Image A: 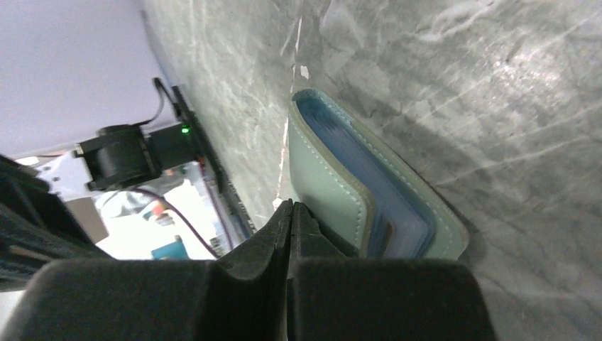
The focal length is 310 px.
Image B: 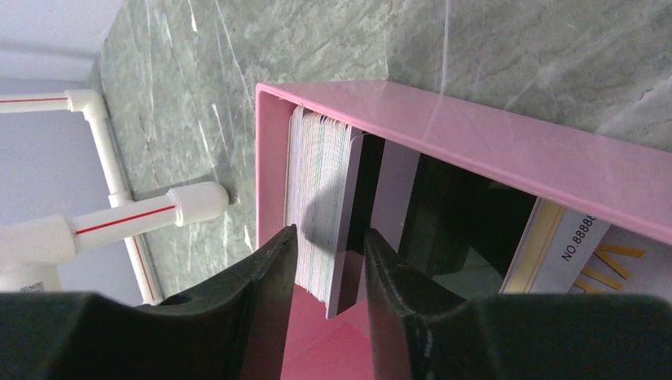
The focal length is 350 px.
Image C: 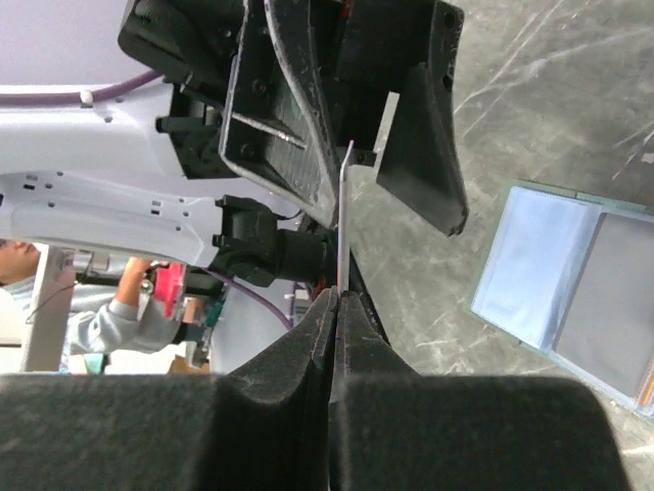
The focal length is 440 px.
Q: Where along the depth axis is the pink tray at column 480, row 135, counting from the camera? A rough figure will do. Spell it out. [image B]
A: ten centimetres
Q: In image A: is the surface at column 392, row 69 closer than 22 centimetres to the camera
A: yes
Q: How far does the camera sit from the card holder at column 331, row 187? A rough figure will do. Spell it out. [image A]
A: eleven centimetres
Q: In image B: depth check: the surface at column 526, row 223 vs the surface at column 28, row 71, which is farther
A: the surface at column 28, row 71
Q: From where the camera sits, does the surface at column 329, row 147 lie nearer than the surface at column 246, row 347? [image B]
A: no
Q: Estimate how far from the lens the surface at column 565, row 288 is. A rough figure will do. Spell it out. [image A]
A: seven centimetres
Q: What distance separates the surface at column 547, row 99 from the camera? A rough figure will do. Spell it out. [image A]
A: six centimetres
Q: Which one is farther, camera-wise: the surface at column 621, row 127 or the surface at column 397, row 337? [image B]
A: the surface at column 621, row 127
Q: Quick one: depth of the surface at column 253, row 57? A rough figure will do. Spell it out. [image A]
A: eighteen centimetres
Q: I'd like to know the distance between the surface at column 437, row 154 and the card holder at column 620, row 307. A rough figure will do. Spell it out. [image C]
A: thirteen centimetres
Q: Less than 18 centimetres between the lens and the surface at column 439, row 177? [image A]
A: yes
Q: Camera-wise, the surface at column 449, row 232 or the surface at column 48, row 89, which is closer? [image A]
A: the surface at column 449, row 232
